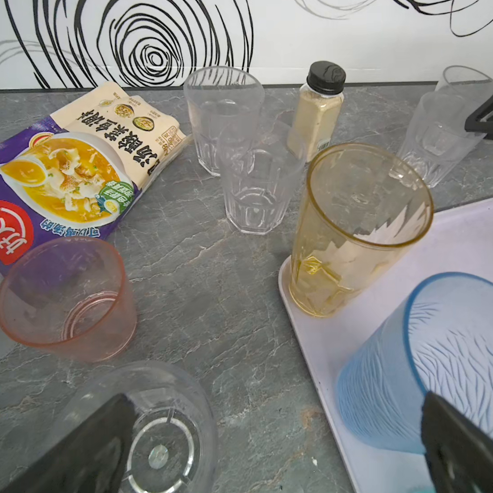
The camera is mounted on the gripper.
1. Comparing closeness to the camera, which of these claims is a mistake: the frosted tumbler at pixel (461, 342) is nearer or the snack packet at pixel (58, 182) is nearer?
the snack packet is nearer
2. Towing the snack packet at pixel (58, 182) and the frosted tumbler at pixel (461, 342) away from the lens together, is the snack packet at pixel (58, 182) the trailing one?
no
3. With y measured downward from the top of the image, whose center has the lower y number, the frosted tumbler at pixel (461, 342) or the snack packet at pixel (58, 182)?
the snack packet
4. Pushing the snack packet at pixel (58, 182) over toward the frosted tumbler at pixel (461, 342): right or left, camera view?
right
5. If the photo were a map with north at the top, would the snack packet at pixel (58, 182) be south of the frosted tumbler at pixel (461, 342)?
no
